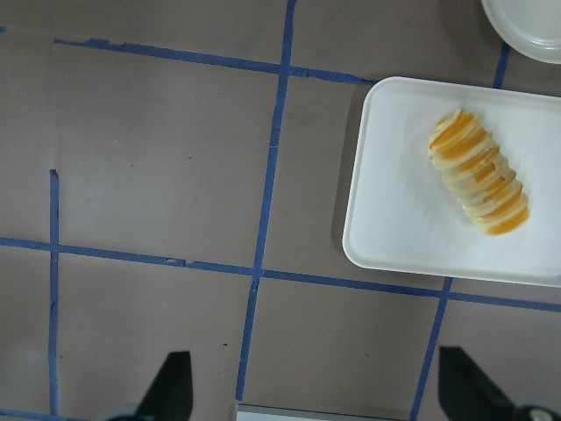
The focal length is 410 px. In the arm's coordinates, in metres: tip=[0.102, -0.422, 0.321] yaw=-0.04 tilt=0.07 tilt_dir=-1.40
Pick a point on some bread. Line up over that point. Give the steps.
Bread: at (465, 153)
Spot straight below the gripper: (289, 211)
Offset right in the picture ~ 0.185 m
Offset up in the picture ~ 0.065 m
Picture right, in the arm's axes = (cos(yaw), sin(yaw)) = (cos(-0.04), sin(-0.04)) = (0.999, -0.040)
Picture up, in the arm's axes = (-sin(yaw), cos(yaw)) = (0.040, 0.999)
Move = offset right * picture right + offset up * picture up = 0.185 * (0.999, -0.040) + 0.065 * (0.040, 0.999) = (0.187, 0.058) m
Goal = tip + move = (0.102, -0.422) + (0.187, 0.058) = (0.289, -0.364) m
Distance to move = sqrt(0.187**2 + 0.058**2) = 0.196 m
Lined up already (within 0.02 m)? 0.196 >= 0.02, so no
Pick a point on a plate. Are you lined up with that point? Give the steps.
Plate: at (406, 224)
Spot straight below the gripper: (289, 211)
Offset right in the picture ~ 0.140 m
Offset up in the picture ~ -0.019 m
Picture right, in the arm's axes = (cos(yaw), sin(yaw)) = (cos(-0.04), sin(-0.04)) = (0.999, -0.040)
Picture up, in the arm's axes = (-sin(yaw), cos(yaw)) = (0.040, 0.999)
Move = offset right * picture right + offset up * picture up = 0.140 * (0.999, -0.040) + (-0.019) * (0.040, 0.999) = (0.139, -0.025) m
Goal = tip + move = (0.102, -0.422) + (0.139, -0.025) = (0.241, -0.447) m
Distance to move = sqrt(0.139**2 + (-0.025)**2) = 0.141 m
Lined up (within 0.02 m)? 0.141 >= 0.02, so no
